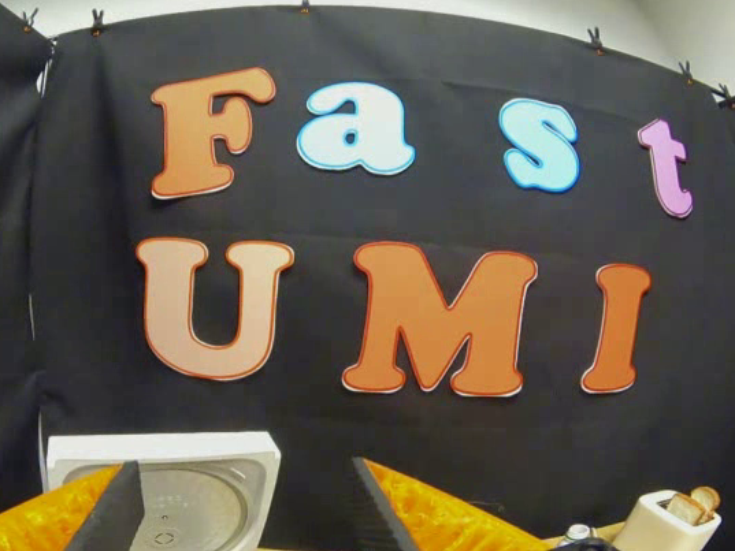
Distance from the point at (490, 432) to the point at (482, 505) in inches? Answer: 7.6 in
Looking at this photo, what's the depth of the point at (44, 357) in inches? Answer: 29.2 in
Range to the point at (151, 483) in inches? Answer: 13.0 in
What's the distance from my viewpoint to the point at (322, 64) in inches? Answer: 32.6 in
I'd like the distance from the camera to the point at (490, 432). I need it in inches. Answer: 31.8 in
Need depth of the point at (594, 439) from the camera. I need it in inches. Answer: 32.2 in
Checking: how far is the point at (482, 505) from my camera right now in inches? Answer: 31.4 in
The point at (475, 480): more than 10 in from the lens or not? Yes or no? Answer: yes
